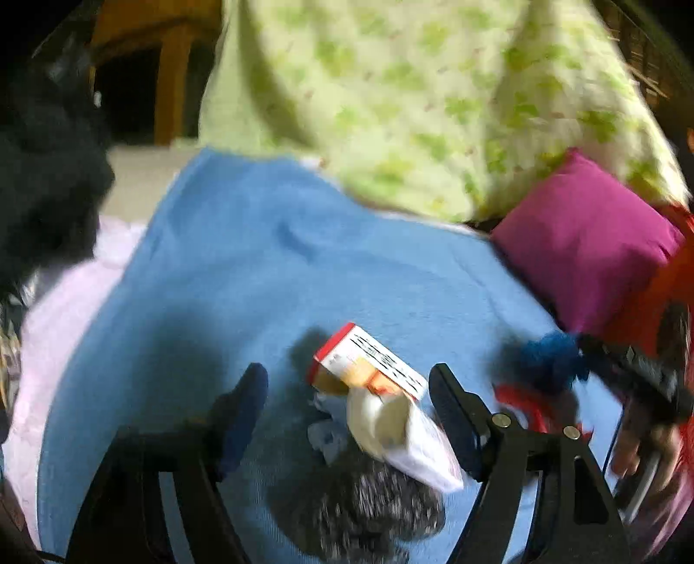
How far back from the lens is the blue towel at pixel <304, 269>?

332 mm.

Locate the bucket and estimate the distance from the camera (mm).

Bucket not found.

